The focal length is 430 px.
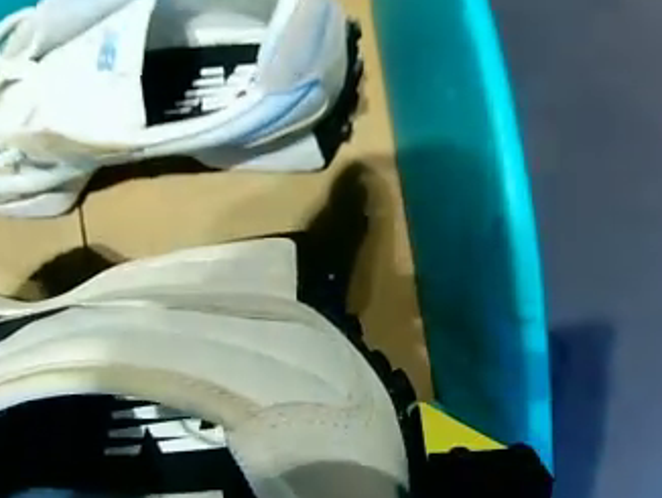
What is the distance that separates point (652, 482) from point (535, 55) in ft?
1.31

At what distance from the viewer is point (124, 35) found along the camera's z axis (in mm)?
149

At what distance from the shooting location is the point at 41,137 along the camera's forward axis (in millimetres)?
132

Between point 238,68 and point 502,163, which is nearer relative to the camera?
point 502,163

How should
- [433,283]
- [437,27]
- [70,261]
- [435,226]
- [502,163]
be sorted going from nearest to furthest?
[502,163] < [437,27] < [435,226] < [433,283] < [70,261]

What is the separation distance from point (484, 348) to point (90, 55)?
0.688 feet

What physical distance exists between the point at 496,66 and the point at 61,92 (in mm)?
178

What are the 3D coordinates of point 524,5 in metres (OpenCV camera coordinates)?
(0.138, -0.184, 0.257)

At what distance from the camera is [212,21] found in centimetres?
19.4

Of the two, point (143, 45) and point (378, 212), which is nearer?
point (143, 45)

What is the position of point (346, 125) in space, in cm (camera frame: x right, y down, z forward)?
(0.8, -7.1, 23.7)

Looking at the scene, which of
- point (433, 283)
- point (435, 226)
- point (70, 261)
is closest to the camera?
point (435, 226)

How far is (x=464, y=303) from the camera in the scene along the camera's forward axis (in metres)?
0.18

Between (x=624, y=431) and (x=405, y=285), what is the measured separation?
9.35 inches

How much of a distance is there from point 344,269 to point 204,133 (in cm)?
12.4

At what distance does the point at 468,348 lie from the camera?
0.18m

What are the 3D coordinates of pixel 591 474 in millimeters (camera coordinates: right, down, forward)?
(212, 192, 272)

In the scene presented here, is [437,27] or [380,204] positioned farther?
[380,204]

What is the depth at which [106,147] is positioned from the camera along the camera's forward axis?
5.84 inches

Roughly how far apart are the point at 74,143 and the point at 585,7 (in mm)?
356

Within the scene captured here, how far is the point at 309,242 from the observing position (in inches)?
9.98

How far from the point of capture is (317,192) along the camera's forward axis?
0.25 meters

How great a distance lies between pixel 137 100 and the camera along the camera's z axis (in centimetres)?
15.5
